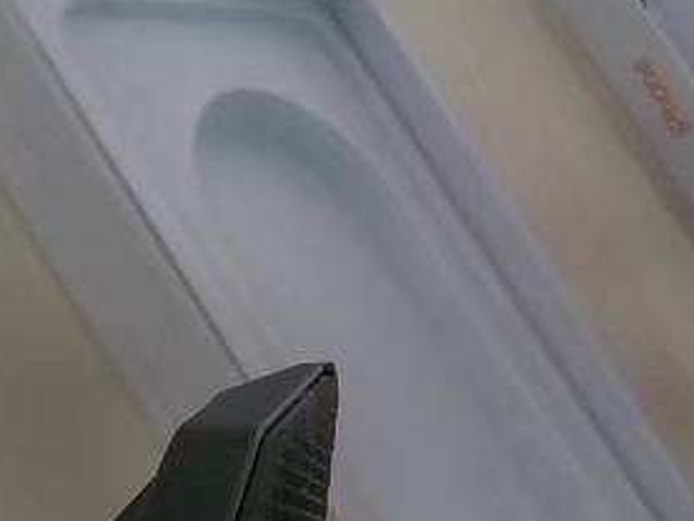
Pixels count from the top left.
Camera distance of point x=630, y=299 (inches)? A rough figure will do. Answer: Approx. 11 inches
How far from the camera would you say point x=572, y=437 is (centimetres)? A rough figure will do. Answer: Approx. 22 centimetres
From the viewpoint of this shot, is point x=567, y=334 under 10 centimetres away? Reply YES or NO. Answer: NO
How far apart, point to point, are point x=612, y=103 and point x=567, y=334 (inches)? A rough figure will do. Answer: Approx. 6 inches
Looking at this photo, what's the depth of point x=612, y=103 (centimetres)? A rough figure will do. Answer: Approx. 35 centimetres
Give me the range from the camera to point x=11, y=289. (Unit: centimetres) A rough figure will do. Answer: Approx. 15 centimetres
